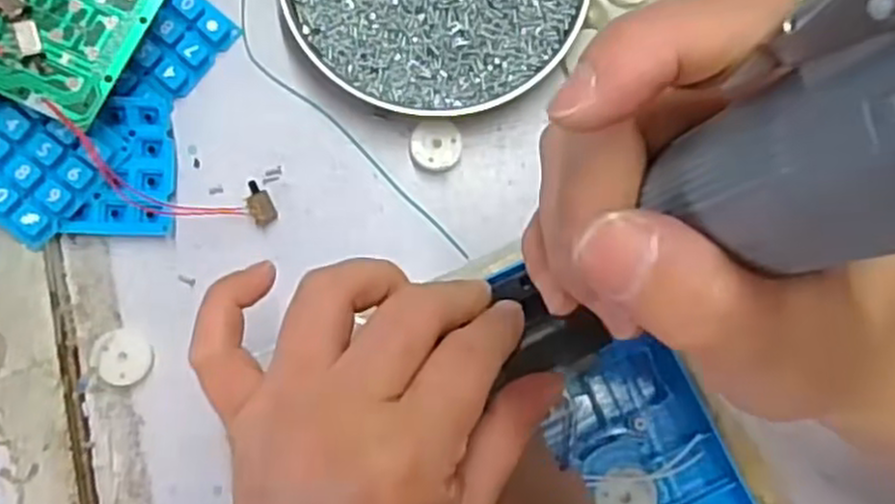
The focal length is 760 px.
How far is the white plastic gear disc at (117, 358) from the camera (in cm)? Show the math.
Endpoints: (89, 358), (154, 358)
Physical size ~ 2.7 cm
Size in pixels = 154 - 89 = 65 px
Depth = focal length * physical size / size in pixels = 760 * 2.7 / 65 = 31.6 cm
